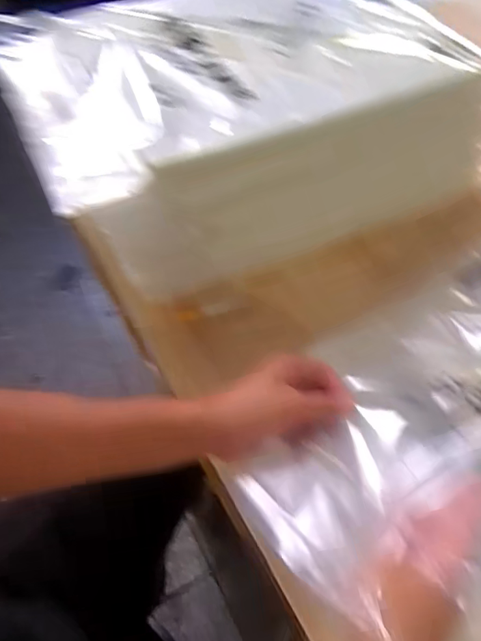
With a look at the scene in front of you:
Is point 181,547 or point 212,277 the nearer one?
point 212,277

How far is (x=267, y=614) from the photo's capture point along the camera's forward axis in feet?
3.46

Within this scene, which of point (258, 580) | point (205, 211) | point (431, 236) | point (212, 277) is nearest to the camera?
point (205, 211)

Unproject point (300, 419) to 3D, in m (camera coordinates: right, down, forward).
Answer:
(0.047, 0.079, 0.403)

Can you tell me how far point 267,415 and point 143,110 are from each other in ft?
0.95

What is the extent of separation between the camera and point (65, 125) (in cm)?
47.8

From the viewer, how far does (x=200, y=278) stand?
0.53 metres

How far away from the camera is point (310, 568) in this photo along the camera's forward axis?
32.8 cm

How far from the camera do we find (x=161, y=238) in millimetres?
483

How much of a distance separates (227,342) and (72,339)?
96.9 cm

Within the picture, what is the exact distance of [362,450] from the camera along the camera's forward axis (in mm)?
405

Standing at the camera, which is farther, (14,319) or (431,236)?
(14,319)

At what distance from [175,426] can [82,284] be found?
3.835 ft

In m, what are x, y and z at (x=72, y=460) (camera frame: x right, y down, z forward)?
(-0.133, 0.111, 0.400)

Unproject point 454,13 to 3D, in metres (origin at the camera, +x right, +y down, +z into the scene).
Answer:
(0.434, -0.622, 1.024)

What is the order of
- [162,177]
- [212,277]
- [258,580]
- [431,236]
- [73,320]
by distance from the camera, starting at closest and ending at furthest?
[162,177] < [212,277] < [431,236] < [258,580] < [73,320]

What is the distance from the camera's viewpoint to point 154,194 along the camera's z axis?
17.44 inches

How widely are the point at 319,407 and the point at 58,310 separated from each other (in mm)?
1218

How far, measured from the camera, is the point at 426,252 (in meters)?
0.73

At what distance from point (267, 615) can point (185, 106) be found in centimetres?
100.3

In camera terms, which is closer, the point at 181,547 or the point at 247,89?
the point at 247,89

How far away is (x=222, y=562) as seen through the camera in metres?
1.15

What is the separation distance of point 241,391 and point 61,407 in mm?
142
